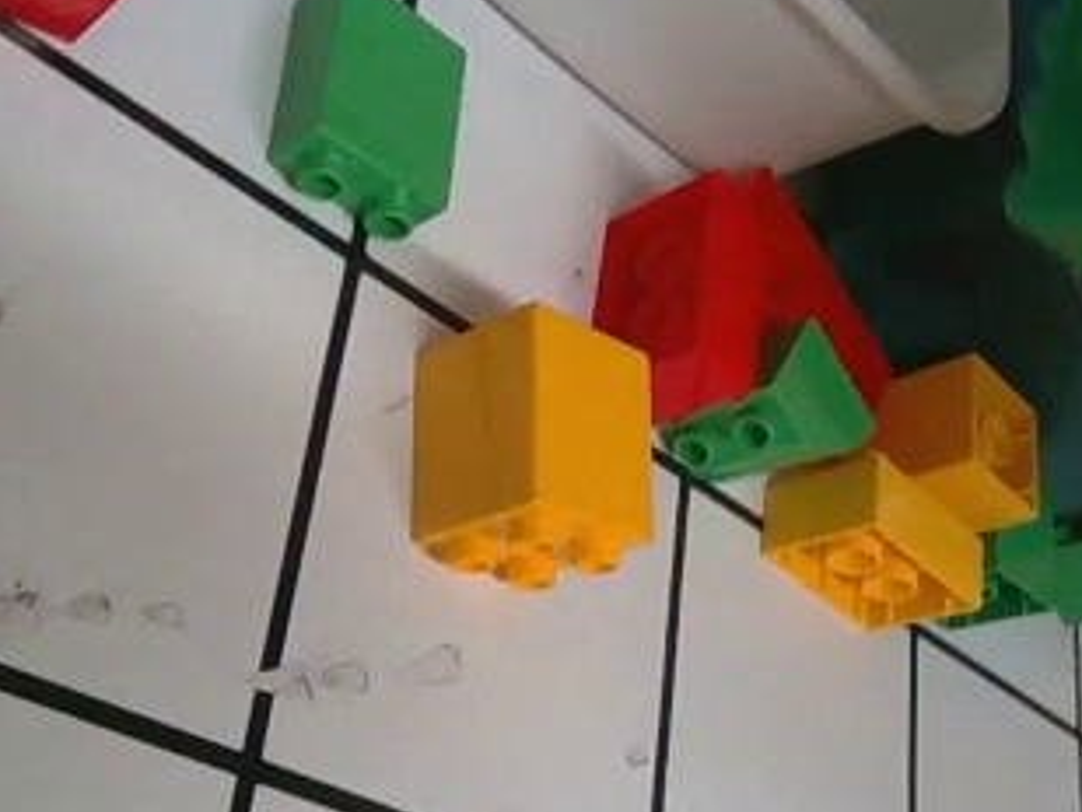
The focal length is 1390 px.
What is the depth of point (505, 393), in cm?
24.6
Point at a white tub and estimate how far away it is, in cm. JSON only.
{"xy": [786, 1], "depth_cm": 27.6}
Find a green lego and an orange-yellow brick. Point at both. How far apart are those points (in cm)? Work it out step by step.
Green lego: at (376, 78), depth ≈ 25.3 cm
Orange-yellow brick: at (530, 474), depth ≈ 23.7 cm
Difference in the image plane ≈ 7.8 cm
Depth difference = 25.3 - 23.7 = 1.6 cm
Total distance = √(difference in the image plane² + depth difference²) = √(7.8² + 1.6²) = 8.0 cm
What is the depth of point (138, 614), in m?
0.213
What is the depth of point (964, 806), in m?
0.373
